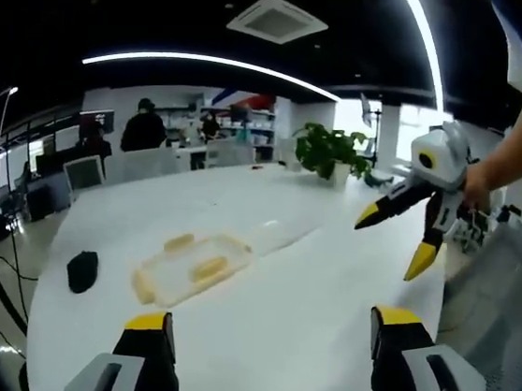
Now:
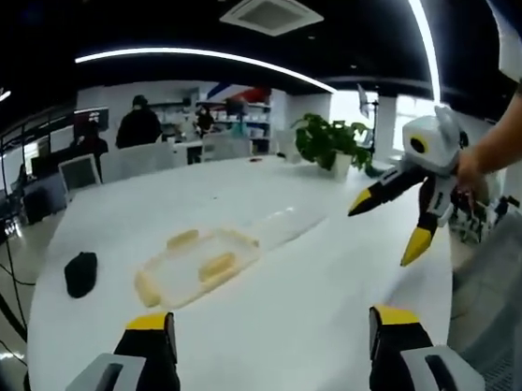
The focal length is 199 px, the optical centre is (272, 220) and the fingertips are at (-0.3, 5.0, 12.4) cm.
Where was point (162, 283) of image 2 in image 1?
[158, 282]
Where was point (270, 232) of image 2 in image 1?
[264, 238]
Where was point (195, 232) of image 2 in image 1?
[190, 236]
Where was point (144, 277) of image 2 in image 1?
[141, 276]
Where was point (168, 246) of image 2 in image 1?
[166, 248]
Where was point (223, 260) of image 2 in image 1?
[215, 263]
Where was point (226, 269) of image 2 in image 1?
[217, 272]
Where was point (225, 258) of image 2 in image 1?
[217, 262]
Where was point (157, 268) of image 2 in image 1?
[154, 268]
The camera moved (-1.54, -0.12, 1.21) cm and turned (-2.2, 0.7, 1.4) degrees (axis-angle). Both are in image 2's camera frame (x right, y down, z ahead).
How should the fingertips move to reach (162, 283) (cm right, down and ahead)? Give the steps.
Match in image 1: (158, 282)
Lens distortion: too large to triangulate
Depth by eye ~ 23.3 cm
Right of the camera ~ -15.2 cm
Down from the camera ~ 8.7 cm
Offset = (right, down, depth) - fingertips = (-15.2, 8.7, 23.3) - (-0.3, 5.0, 12.4) = (-14.9, 3.7, 10.9) cm
Between the fingers? no
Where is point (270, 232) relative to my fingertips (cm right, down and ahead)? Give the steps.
Match in image 1: (264, 238)
Lens distortion: small
Without the rotation = (264, 238) rotated by (2.2, -0.7, -1.4) degrees = (262, 231)
Shift in x = 262 - 270 = -8 px, too small to triangulate
Depth by eye ~ 38.1 cm
Right of the camera = (x - centre x) * depth / focal length = (270 - 272) * 38.1 / 199 = -0.4 cm
Down from the camera = (y - centre y) * depth / focal length = (232 - 220) * 38.1 / 199 = 2.3 cm
Offset = (right, down, depth) - fingertips = (-0.4, 2.3, 38.1) - (-0.3, 5.0, 12.4) = (-0.1, -2.7, 25.7) cm
Between the fingers? no
